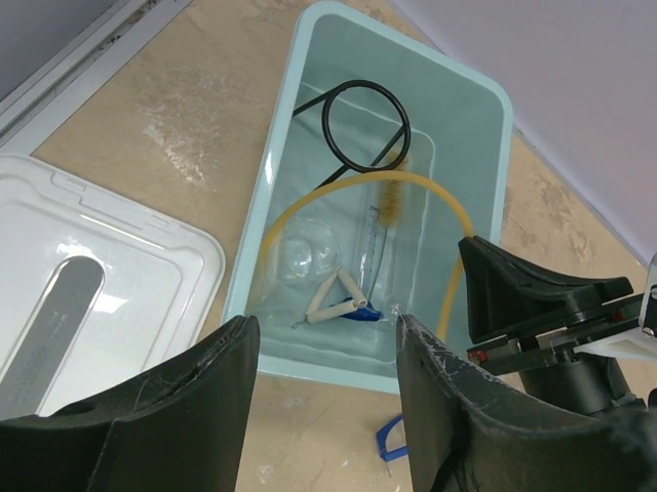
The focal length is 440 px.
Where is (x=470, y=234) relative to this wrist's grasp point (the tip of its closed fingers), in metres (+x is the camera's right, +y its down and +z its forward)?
(0.115, -0.036, 0.202)

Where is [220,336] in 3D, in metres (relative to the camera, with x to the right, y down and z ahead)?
(-0.029, 0.024, 0.119)

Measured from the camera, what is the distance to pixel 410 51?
0.373 metres

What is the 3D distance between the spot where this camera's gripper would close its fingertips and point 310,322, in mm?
297

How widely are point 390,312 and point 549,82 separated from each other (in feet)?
1.161

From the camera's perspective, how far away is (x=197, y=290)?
1.347ft

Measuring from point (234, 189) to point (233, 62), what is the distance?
13.7cm

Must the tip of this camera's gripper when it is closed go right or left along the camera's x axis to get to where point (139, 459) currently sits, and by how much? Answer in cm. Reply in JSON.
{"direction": "left", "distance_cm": 2.7}

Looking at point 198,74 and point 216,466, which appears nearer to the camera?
point 216,466

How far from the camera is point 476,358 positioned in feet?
0.964

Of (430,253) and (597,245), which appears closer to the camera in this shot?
(430,253)

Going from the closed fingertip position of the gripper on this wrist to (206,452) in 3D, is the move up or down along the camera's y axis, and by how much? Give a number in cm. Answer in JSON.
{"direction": "down", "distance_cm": 1.7}

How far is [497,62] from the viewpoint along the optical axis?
1.826ft

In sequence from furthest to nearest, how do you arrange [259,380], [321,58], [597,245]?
[597,245], [259,380], [321,58]

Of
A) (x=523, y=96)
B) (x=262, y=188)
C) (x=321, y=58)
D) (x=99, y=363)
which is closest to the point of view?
(x=262, y=188)

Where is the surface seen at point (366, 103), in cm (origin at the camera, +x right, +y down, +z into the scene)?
(4.0, -14.6, 45.1)

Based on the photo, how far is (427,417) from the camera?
3.54 inches

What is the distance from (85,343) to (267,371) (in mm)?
179

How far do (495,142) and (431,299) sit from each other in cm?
16.1

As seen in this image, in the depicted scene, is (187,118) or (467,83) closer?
(467,83)

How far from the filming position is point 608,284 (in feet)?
0.797

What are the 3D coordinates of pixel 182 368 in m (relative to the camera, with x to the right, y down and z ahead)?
(-0.031, 0.026, 0.096)

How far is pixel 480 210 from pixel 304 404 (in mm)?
257

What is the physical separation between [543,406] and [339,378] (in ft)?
0.806

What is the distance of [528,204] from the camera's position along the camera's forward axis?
0.594 meters

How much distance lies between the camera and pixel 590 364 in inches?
9.29

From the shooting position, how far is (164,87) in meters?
0.438
